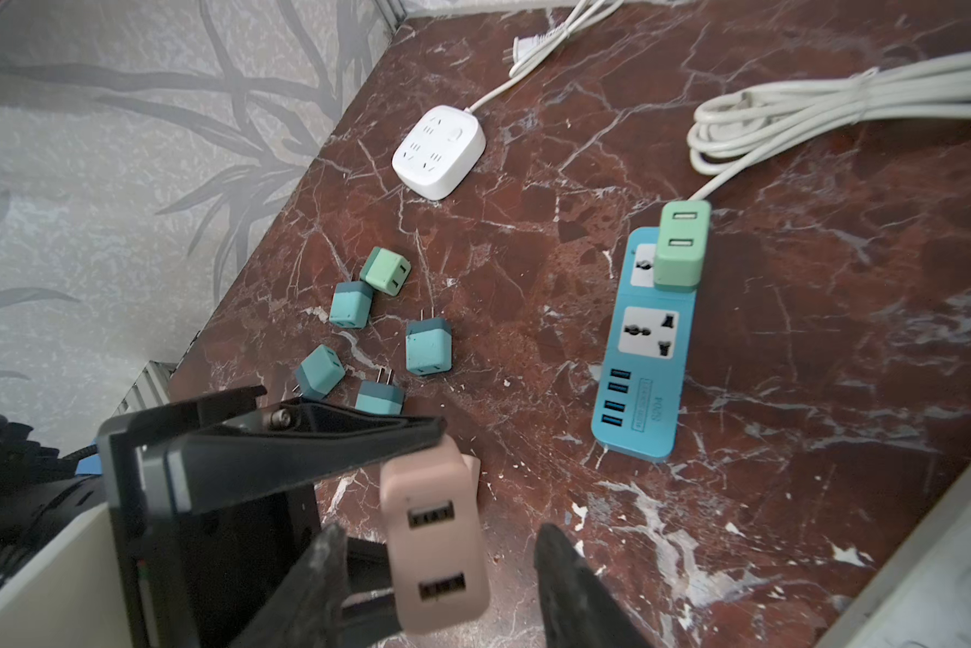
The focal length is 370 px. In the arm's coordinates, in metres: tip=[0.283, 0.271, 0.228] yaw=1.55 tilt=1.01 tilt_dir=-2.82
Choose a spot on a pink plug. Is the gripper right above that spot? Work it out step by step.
Pink plug: pixel (433, 539)
Going straight down, the gripper lands at: (437, 540)
Error right in the image ≈ -0.002 m
Error up in the image ≈ 0.000 m
Image right, in the arm's axes = (cos(yaw), sin(yaw)) = (cos(1.55), sin(1.55)) = (0.021, 1.000)
Image up, in the arm's axes = (-sin(yaw), cos(yaw)) = (-1.000, 0.021)
Move = error right × image right + error up × image up = -0.002 × (0.021, 1.000) + 0.000 × (-1.000, 0.021) = (0.000, -0.002) m
Goal = tip + move = (0.283, 0.271) + (0.000, -0.002) = (0.283, 0.269) m
Distance to move = √(0.000² + (-0.002)²) = 0.002 m
Lined up (within 0.02 m)? 0.002 < 0.02, so yes
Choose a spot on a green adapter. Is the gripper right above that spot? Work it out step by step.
Green adapter: pixel (682, 250)
Going straight down, the gripper lands at: (437, 540)
Error right in the image ≈ 0.102 m
Error up in the image ≈ 0.143 m
Image right, in the arm's axes = (cos(yaw), sin(yaw)) = (cos(1.55), sin(1.55)) = (0.021, 1.000)
Image up, in the arm's axes = (-sin(yaw), cos(yaw)) = (-1.000, 0.021)
Move = error right × image right + error up × image up = 0.102 × (0.021, 1.000) + 0.143 × (-1.000, 0.021) = (-0.141, 0.105) m
Goal = tip + move = (0.283, 0.271) + (-0.141, 0.105) = (0.142, 0.376) m
Distance to move = √((-0.141)² + 0.105²) = 0.176 m
Lined up (within 0.02 m)? 0.176 ≥ 0.02, so no
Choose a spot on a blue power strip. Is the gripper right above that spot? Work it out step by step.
Blue power strip: pixel (645, 363)
Going straight down, the gripper lands at: (437, 540)
Error right in the image ≈ 0.070 m
Error up in the image ≈ 0.095 m
Image right, in the arm's axes = (cos(yaw), sin(yaw)) = (cos(1.55), sin(1.55)) = (0.021, 1.000)
Image up, in the arm's axes = (-sin(yaw), cos(yaw)) = (-1.000, 0.021)
Move = error right × image right + error up × image up = 0.070 × (0.021, 1.000) + 0.095 × (-1.000, 0.021) = (-0.094, 0.072) m
Goal = tip + move = (0.283, 0.271) + (-0.094, 0.072) = (0.189, 0.343) m
Distance to move = √((-0.094)² + 0.072²) = 0.118 m
Lined up (within 0.02 m)? 0.118 ≥ 0.02, so no
